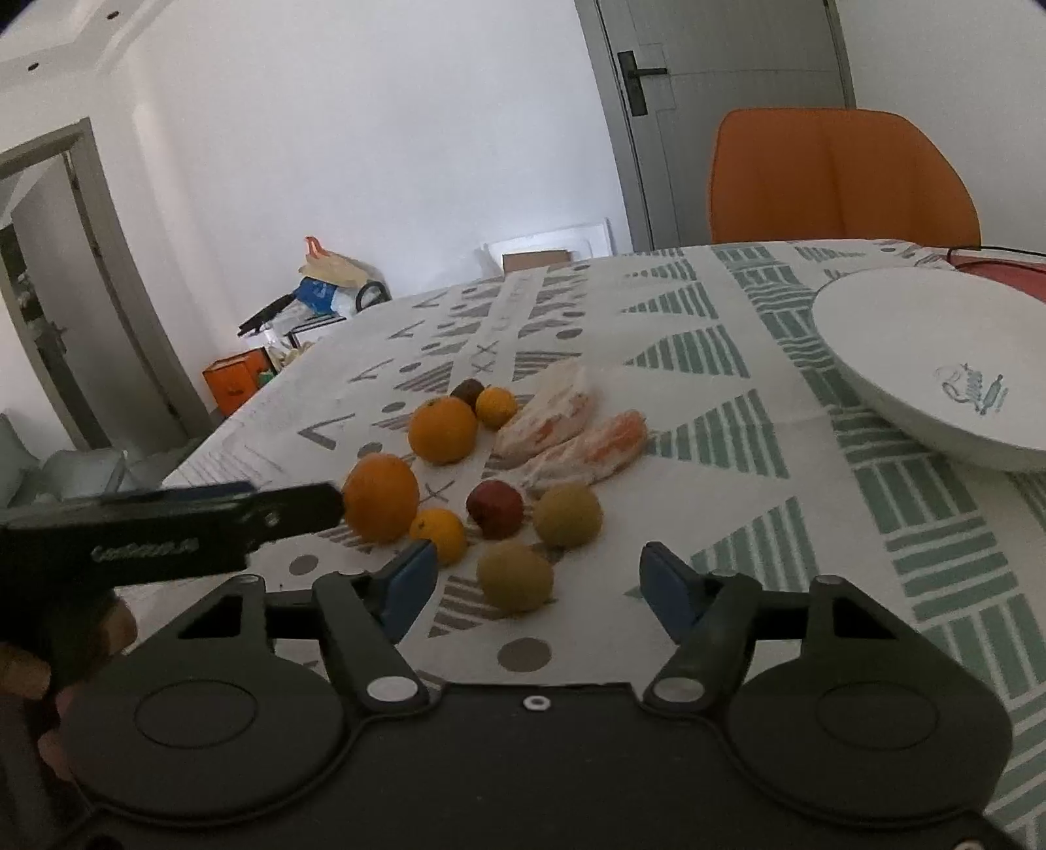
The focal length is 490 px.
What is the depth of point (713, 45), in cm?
113.4
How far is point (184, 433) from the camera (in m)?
2.38
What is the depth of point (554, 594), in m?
0.18
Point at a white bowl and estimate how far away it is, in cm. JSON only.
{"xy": [942, 352], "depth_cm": 22.2}
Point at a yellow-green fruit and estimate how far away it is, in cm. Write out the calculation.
Location: (568, 514)
Edge pixels: (533, 515), (602, 515)
Span in the image = 602 - 533 = 69 px
Physical span ≈ 2.7 cm
Depth = focal length × physical span / span in the image = 490 × 2.7 / 69 = 19.2 cm
